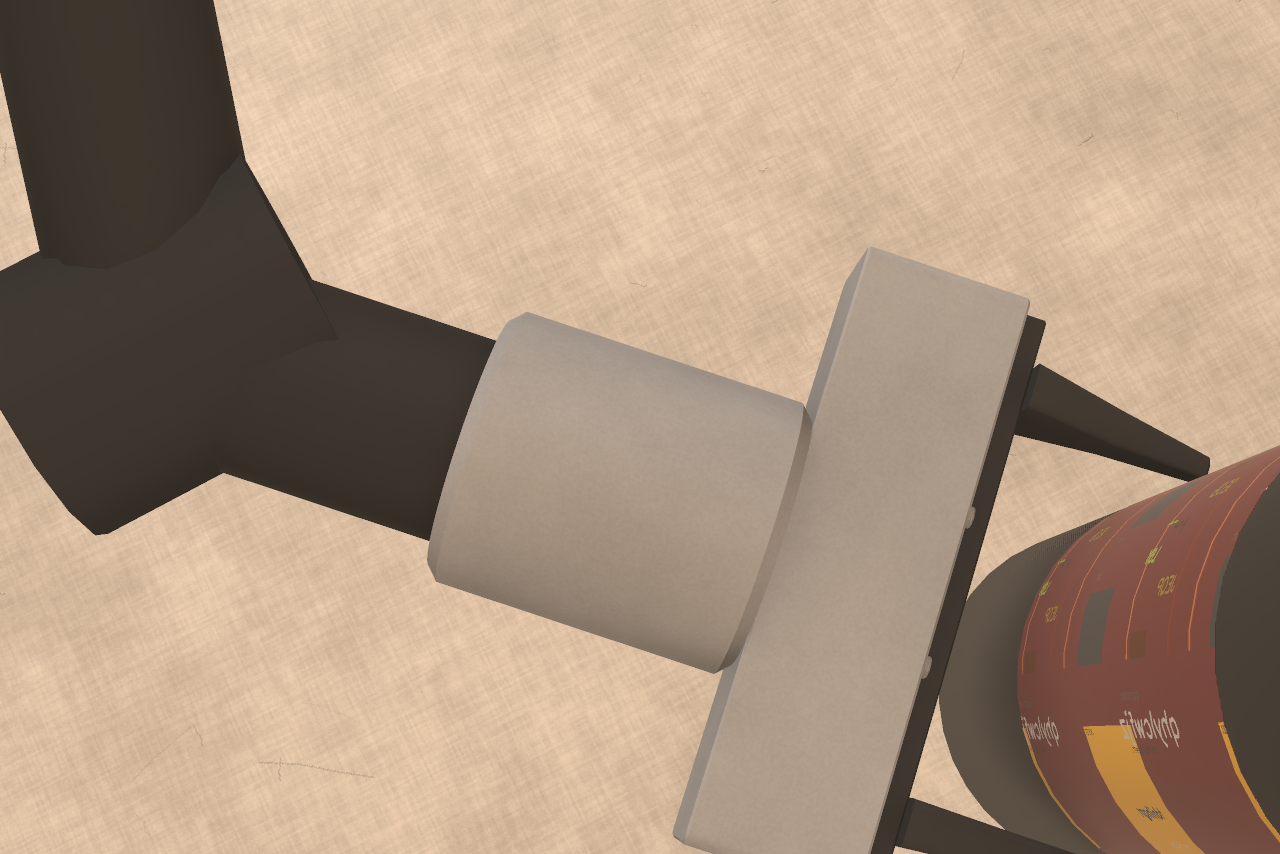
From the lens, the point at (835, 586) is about 37.1 cm away.
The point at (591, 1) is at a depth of 74.0 cm.
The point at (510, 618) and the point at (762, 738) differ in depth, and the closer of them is the point at (762, 738).
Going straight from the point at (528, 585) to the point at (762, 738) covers 5.9 cm.
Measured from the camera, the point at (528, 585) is 36.8 cm away.
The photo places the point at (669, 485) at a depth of 35.8 cm.
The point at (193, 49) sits 36.8 cm from the camera.
